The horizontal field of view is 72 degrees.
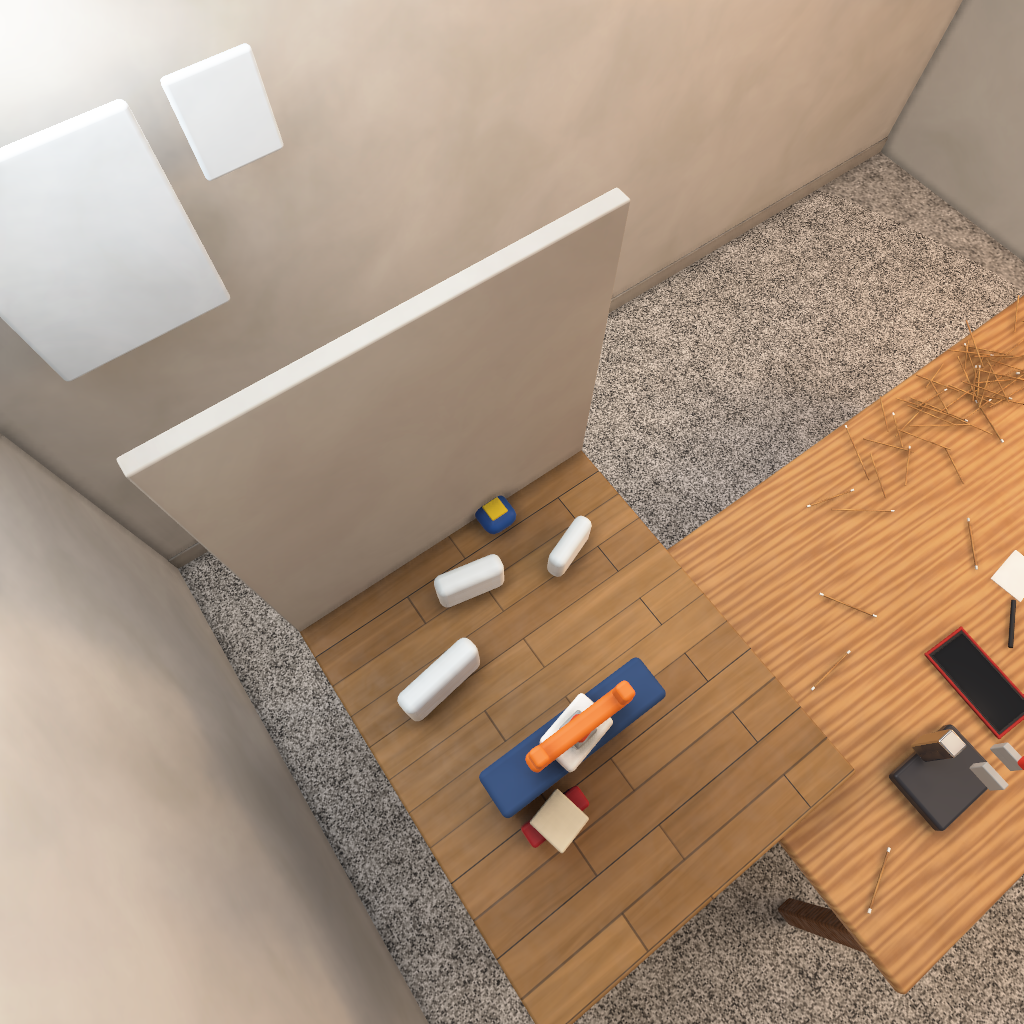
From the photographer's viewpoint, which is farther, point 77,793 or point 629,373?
point 629,373

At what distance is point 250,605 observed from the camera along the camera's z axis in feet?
8.831

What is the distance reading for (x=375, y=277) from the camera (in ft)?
7.139

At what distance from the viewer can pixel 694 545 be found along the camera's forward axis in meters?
2.026

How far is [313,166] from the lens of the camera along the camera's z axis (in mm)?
1746

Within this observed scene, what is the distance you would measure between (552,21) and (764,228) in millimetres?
2001

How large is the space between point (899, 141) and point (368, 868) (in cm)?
413.5

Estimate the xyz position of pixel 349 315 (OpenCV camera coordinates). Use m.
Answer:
(-0.519, -0.628, 2.237)

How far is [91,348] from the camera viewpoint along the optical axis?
5.165 feet

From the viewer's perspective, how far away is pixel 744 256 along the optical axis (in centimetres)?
340.3

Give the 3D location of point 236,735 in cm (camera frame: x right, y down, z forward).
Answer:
(-83.3, 67.5, 211.7)

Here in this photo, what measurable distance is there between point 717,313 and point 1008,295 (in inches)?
54.88

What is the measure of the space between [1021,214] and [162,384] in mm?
3769

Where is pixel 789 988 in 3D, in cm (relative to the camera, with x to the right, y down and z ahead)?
(87.1, 149.6, 219.9)

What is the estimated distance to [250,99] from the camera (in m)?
1.373

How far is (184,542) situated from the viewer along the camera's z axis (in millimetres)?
2652

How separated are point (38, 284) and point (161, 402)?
67.2 centimetres

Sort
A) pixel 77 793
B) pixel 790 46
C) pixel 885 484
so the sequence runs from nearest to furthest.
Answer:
pixel 77 793, pixel 885 484, pixel 790 46

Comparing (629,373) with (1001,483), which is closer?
(1001,483)

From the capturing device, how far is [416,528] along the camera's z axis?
5.746ft

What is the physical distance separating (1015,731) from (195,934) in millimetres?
1956

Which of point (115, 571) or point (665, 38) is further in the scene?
point (665, 38)

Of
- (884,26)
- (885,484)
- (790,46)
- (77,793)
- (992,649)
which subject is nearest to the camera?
(77,793)
